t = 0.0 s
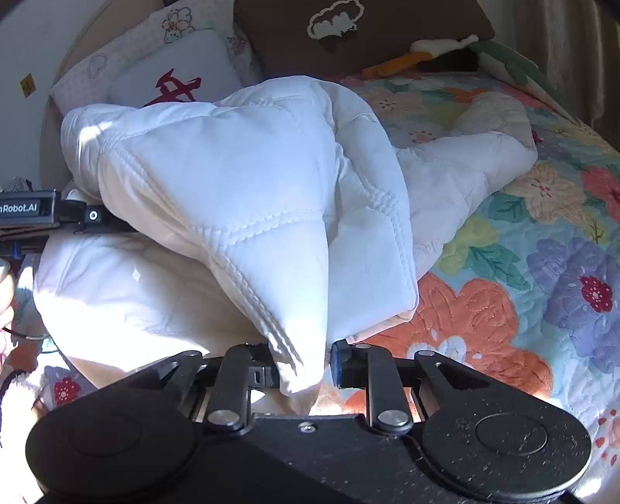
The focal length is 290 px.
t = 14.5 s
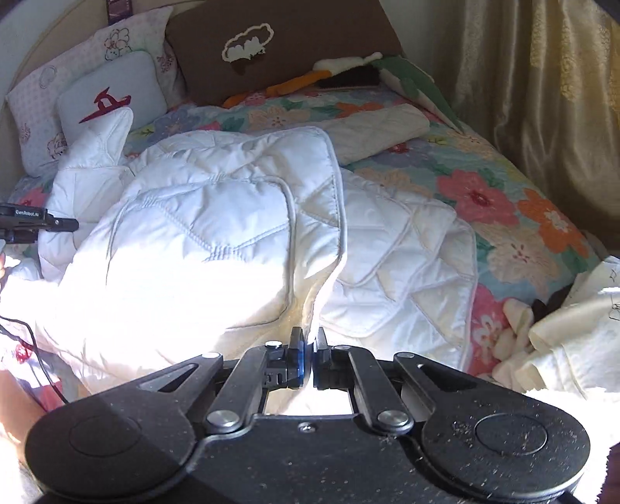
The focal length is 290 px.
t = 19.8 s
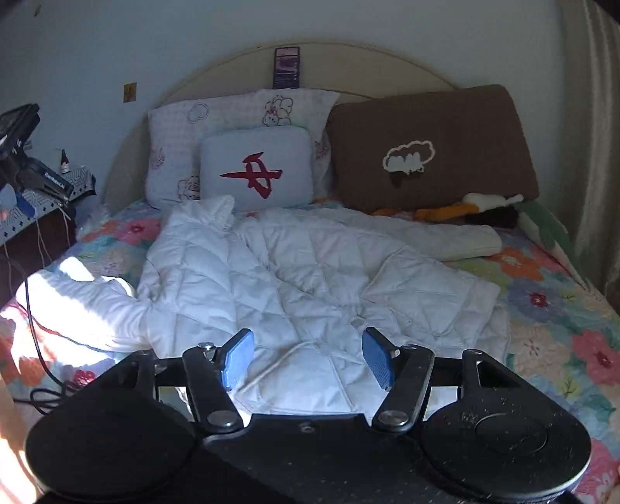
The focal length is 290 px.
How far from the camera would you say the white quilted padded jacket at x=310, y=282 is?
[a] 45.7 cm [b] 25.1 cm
a
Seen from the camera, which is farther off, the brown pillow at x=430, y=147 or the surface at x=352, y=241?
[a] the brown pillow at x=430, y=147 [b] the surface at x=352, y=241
a
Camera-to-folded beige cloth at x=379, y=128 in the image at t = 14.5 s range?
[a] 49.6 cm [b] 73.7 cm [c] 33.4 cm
a
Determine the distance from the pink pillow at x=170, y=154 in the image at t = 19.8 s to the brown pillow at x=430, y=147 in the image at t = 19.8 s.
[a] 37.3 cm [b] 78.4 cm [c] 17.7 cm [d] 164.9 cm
b
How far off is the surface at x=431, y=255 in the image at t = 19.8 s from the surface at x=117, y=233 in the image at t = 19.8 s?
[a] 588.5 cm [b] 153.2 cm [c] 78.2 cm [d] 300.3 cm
c
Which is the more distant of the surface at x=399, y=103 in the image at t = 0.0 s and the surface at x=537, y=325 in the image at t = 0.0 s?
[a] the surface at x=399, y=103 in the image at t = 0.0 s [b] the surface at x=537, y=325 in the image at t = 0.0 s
a
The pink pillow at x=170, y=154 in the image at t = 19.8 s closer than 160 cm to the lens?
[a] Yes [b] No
a
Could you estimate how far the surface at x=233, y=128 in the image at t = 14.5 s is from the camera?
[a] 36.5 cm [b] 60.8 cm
b
